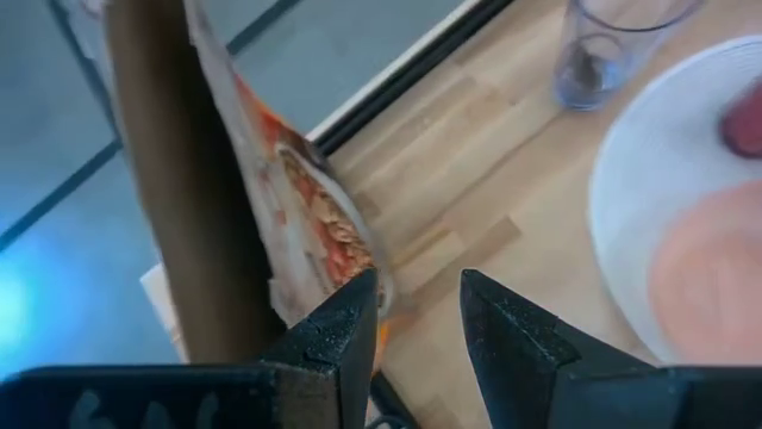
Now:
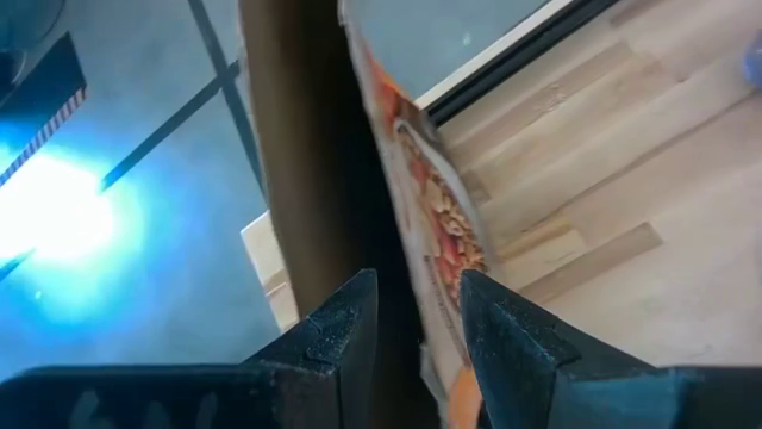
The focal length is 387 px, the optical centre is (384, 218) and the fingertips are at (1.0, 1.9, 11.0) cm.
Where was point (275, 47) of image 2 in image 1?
[148, 71]
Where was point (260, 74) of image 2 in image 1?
[132, 104]
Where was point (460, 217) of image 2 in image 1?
[348, 227]
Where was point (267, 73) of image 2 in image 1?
[140, 103]
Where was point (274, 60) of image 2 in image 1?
[146, 89]
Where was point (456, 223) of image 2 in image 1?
[344, 232]
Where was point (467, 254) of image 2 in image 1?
[356, 257]
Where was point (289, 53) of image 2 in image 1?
[162, 76]
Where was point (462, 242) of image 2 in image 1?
[351, 247]
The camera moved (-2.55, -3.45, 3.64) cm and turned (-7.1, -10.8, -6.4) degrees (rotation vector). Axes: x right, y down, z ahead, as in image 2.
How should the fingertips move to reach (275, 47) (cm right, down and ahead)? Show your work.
In image 1: (148, 71)
Lens distortion: small
Corrected for the turn = (148, 71) rotated by (7.1, 10.8, 6.4) degrees = (248, 8)
Parallax in y = 8 − 47 = -39 px
Pixels from centre = 8 − 218 = -210 px
Depth = (focal length × move down − pixels from centre × move ahead) / parallax = (387 × (-3.45) − (-210) × 3.64) / (-39) = (-1335.15 − (-764.4)) / (-39) = -570.75 / (-39) = 14.6 cm
Right of the camera = (x − centre x) × depth / focal length = (275 − 384) × 14.6 / 387 = -4.1 cm
Down from the camera = (y − centre y) × depth / focal length = (47 − 218) × 14.6 / 387 = -6.5 cm
Offset = (right, down, depth) − fingertips = (-4.1, -6.5, 14.6) − (1.0, 1.9, 11.0) = (-5.1, -8.4, 3.6) cm
Would closing now pinch that exact spot? no
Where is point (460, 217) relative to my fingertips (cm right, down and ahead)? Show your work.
In image 1: (348, 227)
Lens distortion: small
Corrected for the turn = (348, 227) rotated by (7.1, 10.8, 6.4) degrees = (423, 179)
Parallax in y = 179 − 217 = -38 px
Pixels from centre = 179 − 218 = -39 px
Depth = (focal length × move down − pixels from centre × move ahead) / parallax = (387 × (-3.45) − (-39) × 3.64) / (-38) = (-1335.15 − (-141.96)) / (-38) = -1193.19 / (-38) = 31.4 cm
Right of the camera = (x − centre x) × depth / focal length = (460 − 384) × 31.4 / 387 = 6.2 cm
Down from the camera = (y − centre y) × depth / focal length = (217 − 218) × 31.4 / 387 = -0.1 cm
Offset = (right, down, depth) − fingertips = (6.2, -0.1, 31.4) − (1.0, 1.9, 11.0) = (5.2, -2.0, 20.4) cm
Would closing now pinch that exact spot? no
